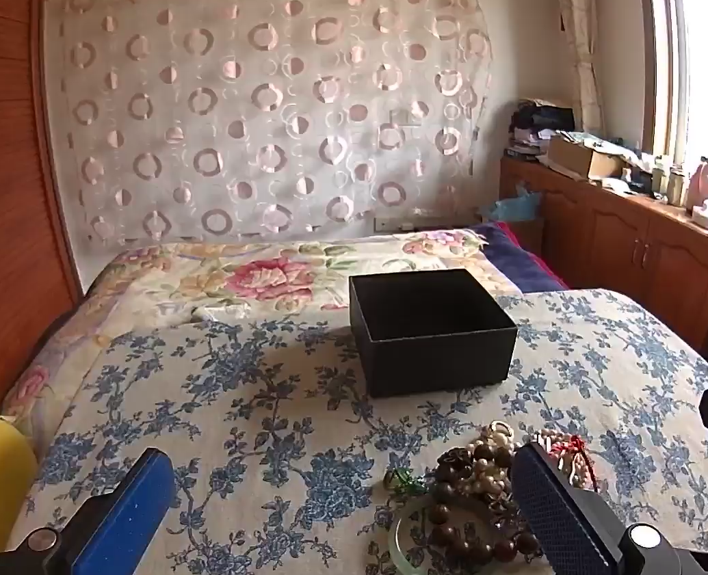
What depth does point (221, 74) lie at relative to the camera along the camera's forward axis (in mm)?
1838

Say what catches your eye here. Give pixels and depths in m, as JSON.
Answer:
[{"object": "patterned curtain", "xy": [269, 105], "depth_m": 1.957}]

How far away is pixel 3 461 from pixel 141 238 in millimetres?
1896

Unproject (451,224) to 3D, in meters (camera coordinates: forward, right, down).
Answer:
(2.338, 0.550, -0.363)

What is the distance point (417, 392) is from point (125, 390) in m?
0.27

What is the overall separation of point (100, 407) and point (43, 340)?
0.83 metres

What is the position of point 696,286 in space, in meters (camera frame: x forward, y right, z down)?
(1.082, 1.165, -0.040)

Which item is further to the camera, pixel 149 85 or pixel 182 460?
pixel 149 85

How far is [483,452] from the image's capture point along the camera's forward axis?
248mm

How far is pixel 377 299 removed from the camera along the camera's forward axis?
0.44 meters

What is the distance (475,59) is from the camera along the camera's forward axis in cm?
200.5

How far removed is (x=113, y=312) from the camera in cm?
98.3

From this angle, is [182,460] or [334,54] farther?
[334,54]

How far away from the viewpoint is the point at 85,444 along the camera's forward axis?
0.28 meters

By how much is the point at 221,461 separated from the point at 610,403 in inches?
13.23

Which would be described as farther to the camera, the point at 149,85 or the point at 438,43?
the point at 438,43

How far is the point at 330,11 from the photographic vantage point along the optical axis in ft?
5.92

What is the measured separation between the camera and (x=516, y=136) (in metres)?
2.16
